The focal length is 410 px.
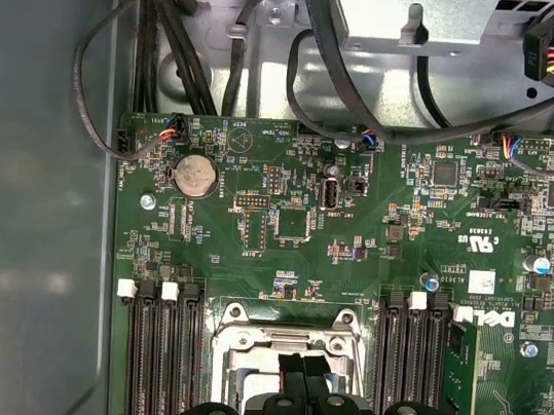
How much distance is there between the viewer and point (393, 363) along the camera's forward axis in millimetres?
200

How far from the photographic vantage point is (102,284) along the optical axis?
0.646 feet

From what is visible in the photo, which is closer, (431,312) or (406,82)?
(431,312)

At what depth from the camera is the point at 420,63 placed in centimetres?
20.6

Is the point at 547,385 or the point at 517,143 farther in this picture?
the point at 547,385

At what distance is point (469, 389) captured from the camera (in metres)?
0.172

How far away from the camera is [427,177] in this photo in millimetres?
201

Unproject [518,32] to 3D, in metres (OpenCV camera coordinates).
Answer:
(0.130, -0.094, 0.217)

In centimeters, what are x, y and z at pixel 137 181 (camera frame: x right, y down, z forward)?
(-7.0, -1.3, 20.3)

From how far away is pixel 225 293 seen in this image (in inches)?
7.99

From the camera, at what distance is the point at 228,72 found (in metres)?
0.219

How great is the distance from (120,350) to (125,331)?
1.0cm

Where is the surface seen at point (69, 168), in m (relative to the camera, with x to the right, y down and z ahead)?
(-0.083, -0.015, 0.163)

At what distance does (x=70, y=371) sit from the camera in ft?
0.562

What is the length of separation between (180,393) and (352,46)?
177 millimetres

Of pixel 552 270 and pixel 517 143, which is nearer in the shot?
pixel 517 143

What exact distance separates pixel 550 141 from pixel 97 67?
219mm

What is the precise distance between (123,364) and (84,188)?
0.298 ft

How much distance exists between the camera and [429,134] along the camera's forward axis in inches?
7.52

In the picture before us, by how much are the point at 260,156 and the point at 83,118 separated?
8.0 centimetres

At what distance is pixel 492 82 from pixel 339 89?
0.118 metres
